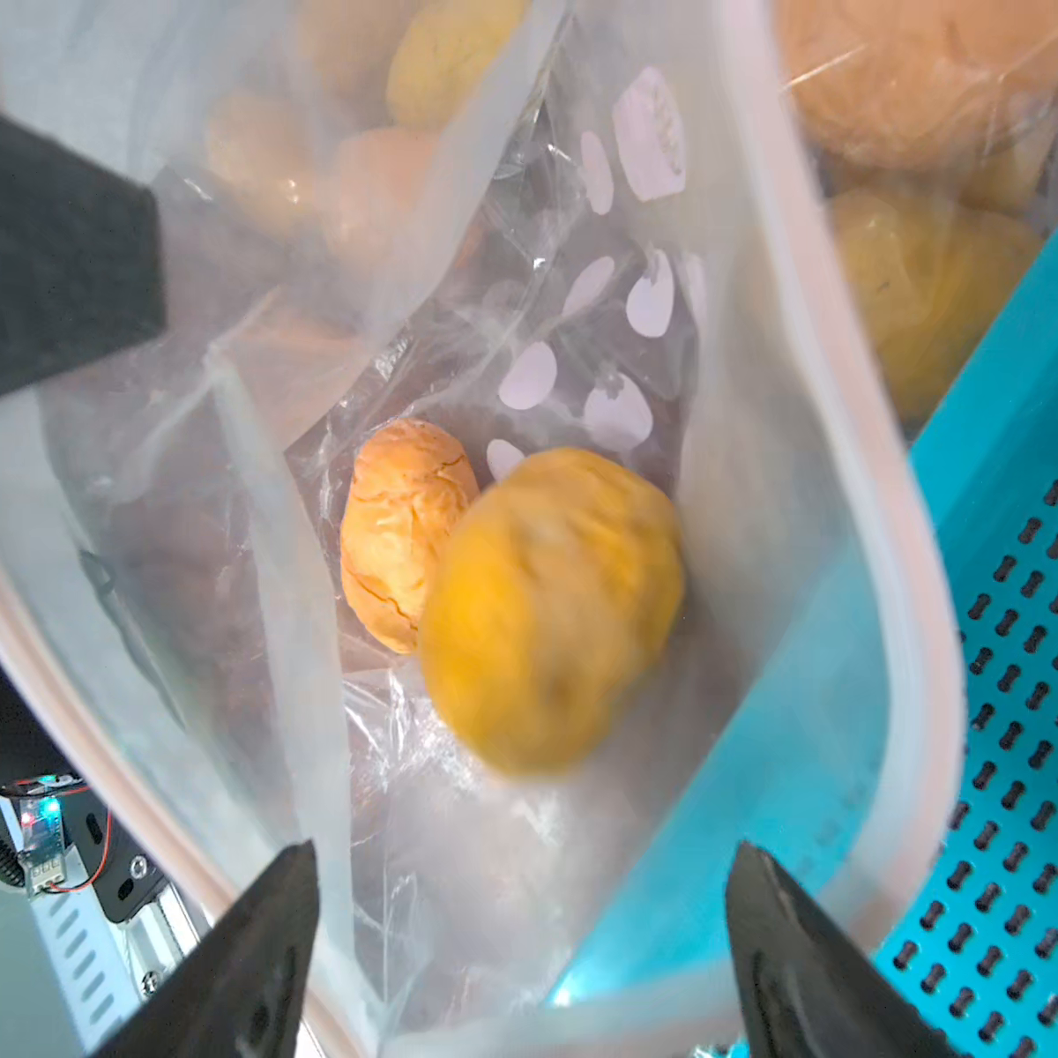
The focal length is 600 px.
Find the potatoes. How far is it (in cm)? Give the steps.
Position in the image: (401, 532)
Edges: (358, 618), (437, 427)
Apparent size = √((437 - 358)² + (618 - 427)²) = 207 px
Actual size ≈ 7.5 cm
Depth = focal length · actual size / apparent size = 600 · 7.5 / 207 = 21.7 cm
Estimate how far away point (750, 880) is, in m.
0.09
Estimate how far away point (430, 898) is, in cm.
24.7
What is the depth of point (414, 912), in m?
0.25
